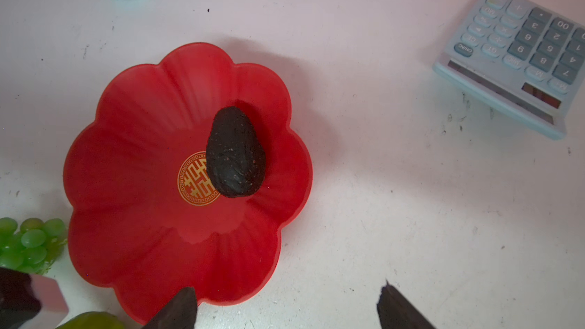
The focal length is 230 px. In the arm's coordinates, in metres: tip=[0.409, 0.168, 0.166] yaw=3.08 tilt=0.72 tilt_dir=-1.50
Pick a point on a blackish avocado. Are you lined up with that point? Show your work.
Blackish avocado: at (235, 151)
Spot straight below the gripper: (308, 257)
Offset right in the picture ≈ -0.066 m
Offset up in the picture ≈ 0.092 m
Picture right, in the arm's axes = (cos(yaw), sin(yaw)) = (cos(3.08), sin(3.08)) = (-0.998, 0.062)
Picture up, in the arm's axes = (-sin(yaw), cos(yaw)) = (-0.062, -0.998)
Move = offset right × picture right + offset up × picture up = -0.066 × (-0.998, 0.062) + 0.092 × (-0.062, -0.998) = (0.060, -0.096) m
Target = tip + move = (0.409, 0.168) + (0.060, -0.096) = (0.469, 0.072) m
Distance to move = √(0.060² + (-0.096)²) = 0.113 m
Lined up (within 0.02 m)? 0.113 ≥ 0.02, so no
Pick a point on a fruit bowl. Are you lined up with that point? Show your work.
Fruit bowl: at (160, 235)
Spot straight below the gripper: (308, 257)
Offset right in the picture ≈ -0.165 m
Offset up in the picture ≈ 0.019 m
Picture right, in the arm's axes = (cos(yaw), sin(yaw)) = (cos(3.08), sin(3.08)) = (-0.998, 0.062)
Picture up, in the arm's axes = (-sin(yaw), cos(yaw)) = (-0.062, -0.998)
Move = offset right × picture right + offset up × picture up = -0.165 × (-0.998, 0.062) + 0.019 × (-0.062, -0.998) = (0.163, -0.029) m
Target = tip + move = (0.409, 0.168) + (0.163, -0.029) = (0.572, 0.139) m
Distance to move = √(0.163² + (-0.029)²) = 0.166 m
Lined up (within 0.02 m)? 0.166 ≥ 0.02, so no
